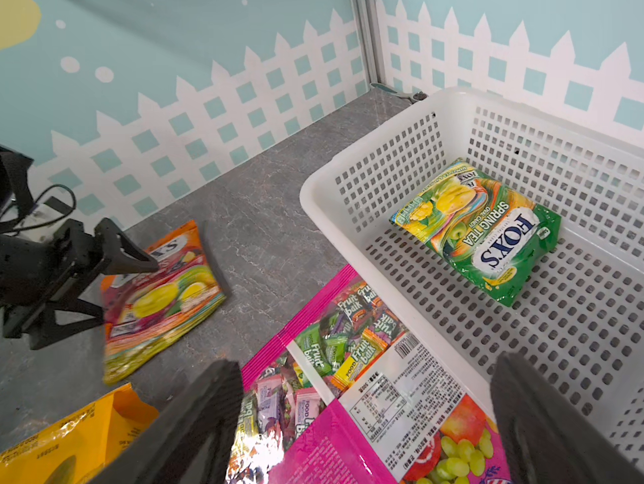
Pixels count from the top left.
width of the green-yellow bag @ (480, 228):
15.1 cm
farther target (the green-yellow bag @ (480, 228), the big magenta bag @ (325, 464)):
The green-yellow bag
